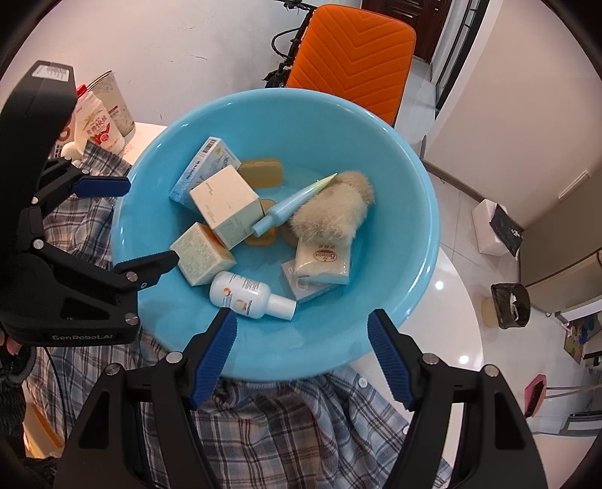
Q1. What distance separates the spot at pixel column 397, row 137 from the camera?
A1. 0.196 m

Q2. For the spot at pixel column 142, row 282 and the spot at pixel column 425, row 343, whose distance to the camera is larger?
A2. the spot at pixel column 425, row 343

Q3. Next, the distance between the spot at pixel column 397, row 137 and the spot at pixel column 408, row 177.
A3. 0.048 m

Q4. depth of the spot at pixel column 408, row 177 relative to the spot at pixel column 158, row 338, how much more
A4. 0.062 m

Q5. What's the camera depth reading for the spot at pixel column 354, row 357?
A5. 0.126 m

Q6. distance camera the spot at pixel column 152, row 157
A6. 0.184 m

Q7. Estimate, in the real 3D scene, the distance from the spot at pixel column 354, row 357 to the spot at pixel column 158, row 338.
A7. 0.126 m

